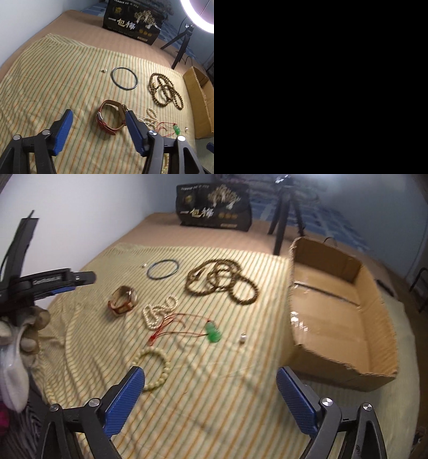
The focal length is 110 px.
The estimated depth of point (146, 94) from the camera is 9.7 inches.
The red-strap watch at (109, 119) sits 7.5 inches from the camera.
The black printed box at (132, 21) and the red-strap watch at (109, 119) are 14.6 inches apart.
